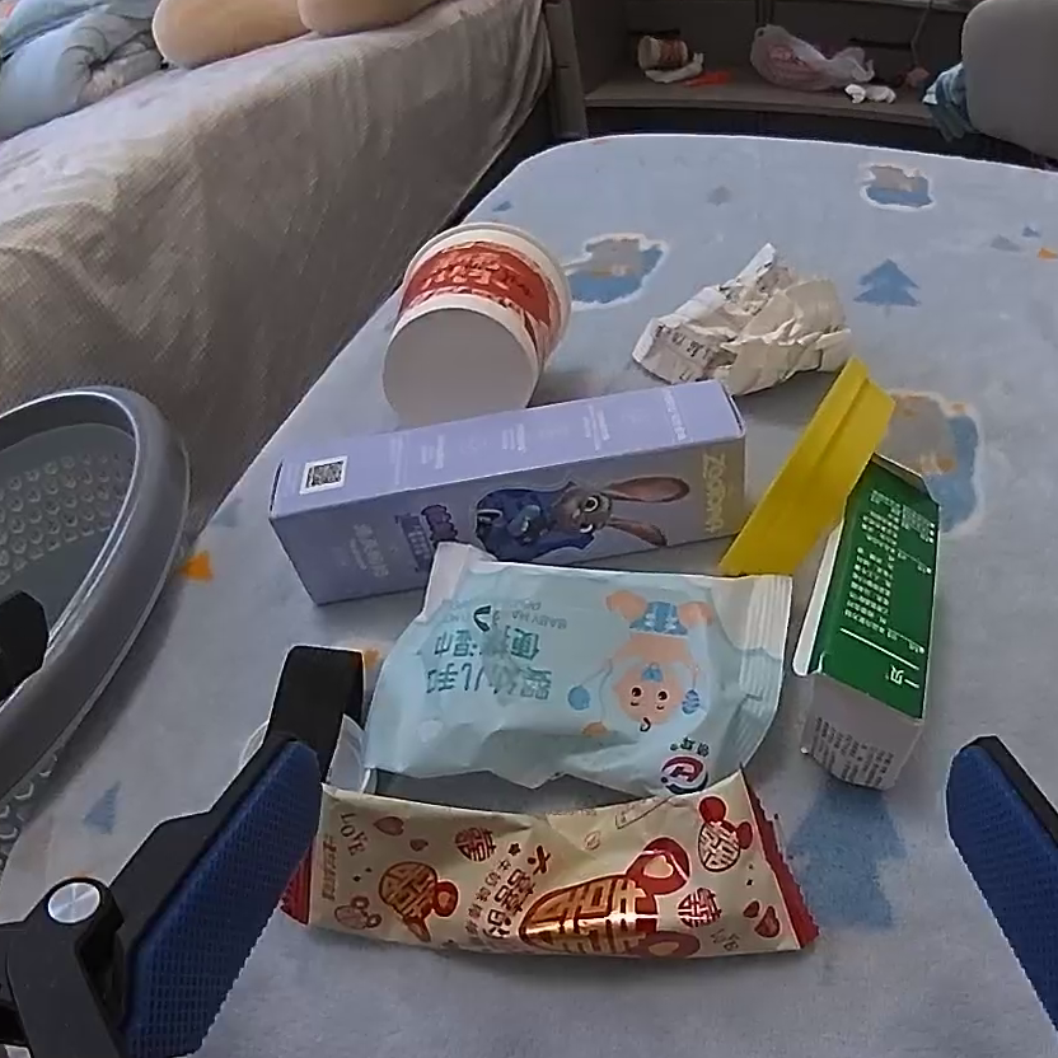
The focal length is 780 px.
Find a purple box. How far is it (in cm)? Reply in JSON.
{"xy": [603, 477], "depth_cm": 23.5}
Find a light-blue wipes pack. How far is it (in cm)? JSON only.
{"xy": [645, 683], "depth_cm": 19.6}
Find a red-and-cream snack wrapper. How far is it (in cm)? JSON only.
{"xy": [666, 872], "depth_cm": 16.2}
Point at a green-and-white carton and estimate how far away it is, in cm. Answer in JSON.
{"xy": [864, 649], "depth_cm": 17.3}
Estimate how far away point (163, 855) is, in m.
0.07
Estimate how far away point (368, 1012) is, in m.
0.16
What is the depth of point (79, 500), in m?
0.36
